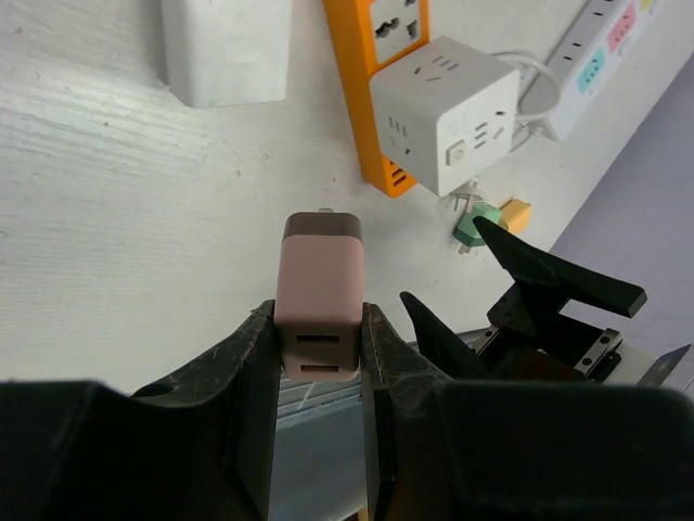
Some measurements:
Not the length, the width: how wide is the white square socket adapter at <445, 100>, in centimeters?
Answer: 8.9 centimeters or so.
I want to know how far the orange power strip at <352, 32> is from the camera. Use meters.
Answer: The orange power strip at <352, 32> sits about 0.229 meters away.
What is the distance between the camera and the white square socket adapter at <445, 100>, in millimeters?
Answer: Depth: 217 millimeters.
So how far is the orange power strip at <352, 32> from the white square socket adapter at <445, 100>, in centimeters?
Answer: About 6.4 centimeters apart.
